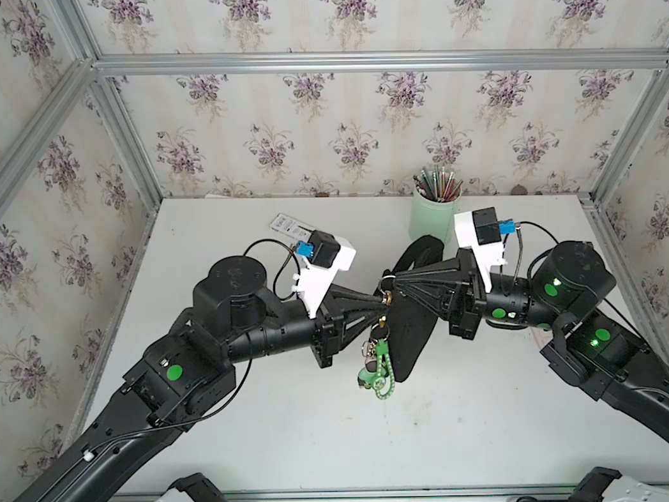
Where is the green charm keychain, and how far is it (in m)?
(381, 381), 0.627 m
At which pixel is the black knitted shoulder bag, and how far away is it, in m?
(408, 327), 0.557 m
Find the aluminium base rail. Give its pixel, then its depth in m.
(650, 494), 0.596 m
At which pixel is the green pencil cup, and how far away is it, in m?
(426, 214), 1.055 m
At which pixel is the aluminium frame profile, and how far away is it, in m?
(542, 55), 0.964 m
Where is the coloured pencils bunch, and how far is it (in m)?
(440, 185), 1.073 m
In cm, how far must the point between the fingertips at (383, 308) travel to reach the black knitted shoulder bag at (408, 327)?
4.8
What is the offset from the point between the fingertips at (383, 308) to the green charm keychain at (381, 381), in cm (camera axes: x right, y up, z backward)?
-0.2, -10.4, -3.6
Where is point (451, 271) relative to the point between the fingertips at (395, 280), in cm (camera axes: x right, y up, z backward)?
6.4, 1.2, 2.3
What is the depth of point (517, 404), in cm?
89.1
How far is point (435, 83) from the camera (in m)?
1.047
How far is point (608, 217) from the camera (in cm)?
125.3
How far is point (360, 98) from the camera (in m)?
1.069
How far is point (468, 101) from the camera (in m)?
1.077
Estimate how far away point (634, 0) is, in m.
0.904
